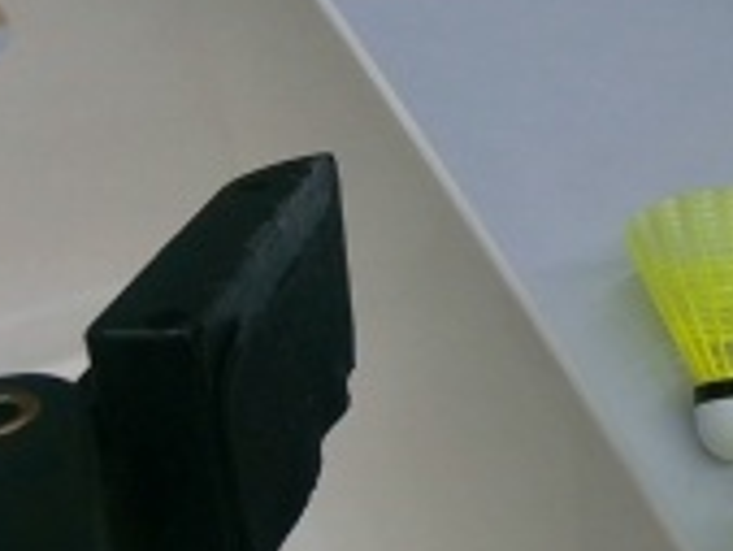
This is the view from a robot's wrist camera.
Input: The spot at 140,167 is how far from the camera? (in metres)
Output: 0.280 metres
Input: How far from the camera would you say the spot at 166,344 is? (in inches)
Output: 2.9 inches
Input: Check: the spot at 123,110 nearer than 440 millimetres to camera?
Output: yes
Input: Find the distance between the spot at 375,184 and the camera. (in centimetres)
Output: 17.7 centimetres
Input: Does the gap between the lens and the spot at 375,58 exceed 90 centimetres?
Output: no
